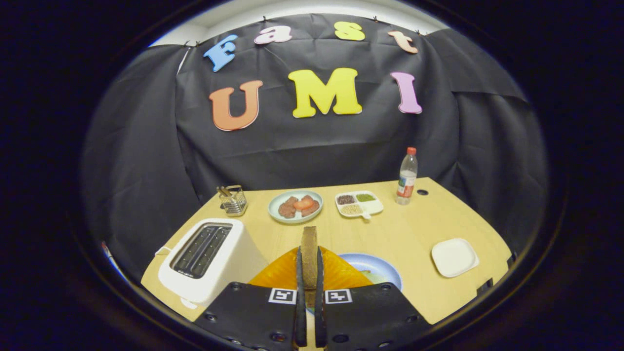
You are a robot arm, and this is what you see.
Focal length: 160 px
The estimated depth of the spot at pixel (x=332, y=156) from the camera is 0.78 meters.
The estimated depth of the spot at pixel (x=237, y=87) from the camera is 0.62 meters.
The estimated depth of the spot at pixel (x=332, y=94) from the camera is 0.67 meters.
The estimated depth of the spot at pixel (x=277, y=232) from the camera is 0.44 meters.
The estimated depth of the spot at pixel (x=349, y=111) from the camera is 0.71 meters.
The estimated depth of the spot at pixel (x=276, y=254) from the camera is 0.35 meters.
The distance between the camera and the spot at pixel (x=330, y=155) comes out to 0.78 meters.
